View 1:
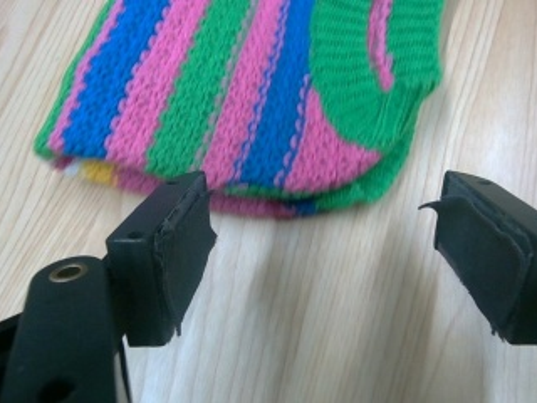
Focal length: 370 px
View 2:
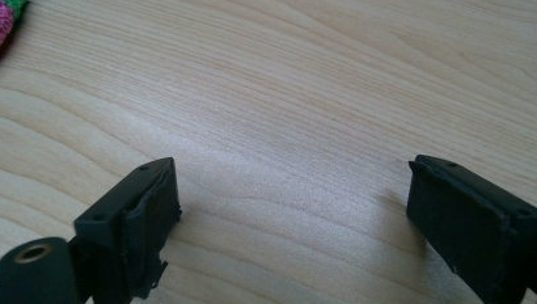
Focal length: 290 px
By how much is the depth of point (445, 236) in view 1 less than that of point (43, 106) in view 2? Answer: 3.0 centimetres
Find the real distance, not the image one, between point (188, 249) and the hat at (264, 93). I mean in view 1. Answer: 6.9 centimetres
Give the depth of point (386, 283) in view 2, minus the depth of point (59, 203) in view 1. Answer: -5.9 centimetres
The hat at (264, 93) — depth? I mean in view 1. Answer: 13.2 centimetres
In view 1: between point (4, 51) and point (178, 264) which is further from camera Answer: point (4, 51)
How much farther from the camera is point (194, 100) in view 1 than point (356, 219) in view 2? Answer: 3.1 centimetres
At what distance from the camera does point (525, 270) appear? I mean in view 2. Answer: 5.8 centimetres
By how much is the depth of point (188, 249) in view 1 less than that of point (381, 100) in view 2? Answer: 3.8 centimetres
